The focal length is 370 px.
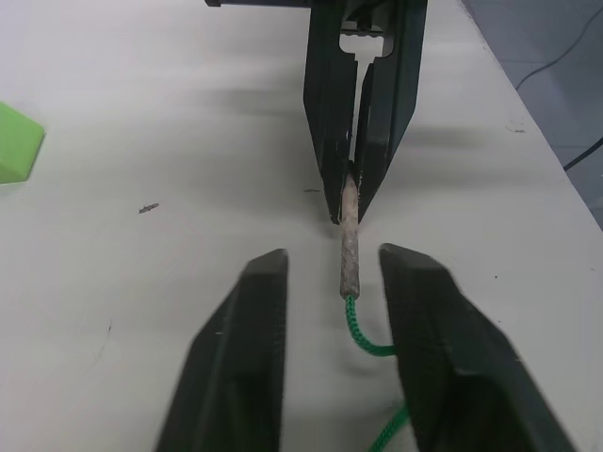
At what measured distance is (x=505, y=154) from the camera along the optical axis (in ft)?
0.495

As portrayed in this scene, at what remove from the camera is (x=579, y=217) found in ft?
0.443

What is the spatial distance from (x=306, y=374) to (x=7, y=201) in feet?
0.440

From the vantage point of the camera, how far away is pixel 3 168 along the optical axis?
139 mm

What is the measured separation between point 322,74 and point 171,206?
7.2cm

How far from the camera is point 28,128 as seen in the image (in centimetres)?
15.2

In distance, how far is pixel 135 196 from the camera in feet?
0.465

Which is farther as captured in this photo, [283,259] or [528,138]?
[528,138]

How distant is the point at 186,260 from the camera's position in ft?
0.410

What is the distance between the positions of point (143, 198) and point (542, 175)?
156mm

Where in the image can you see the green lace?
(359, 336)

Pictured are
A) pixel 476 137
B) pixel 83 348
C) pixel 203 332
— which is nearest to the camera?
pixel 203 332

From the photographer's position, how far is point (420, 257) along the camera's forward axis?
3.38 inches

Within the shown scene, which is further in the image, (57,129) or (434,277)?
(57,129)

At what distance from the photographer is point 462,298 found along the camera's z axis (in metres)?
0.071

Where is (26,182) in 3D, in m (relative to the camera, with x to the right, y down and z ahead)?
(-0.112, -0.017, 0.149)

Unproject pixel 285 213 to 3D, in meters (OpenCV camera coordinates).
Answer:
(-0.006, -0.004, 0.131)

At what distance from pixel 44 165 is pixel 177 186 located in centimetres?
6.2
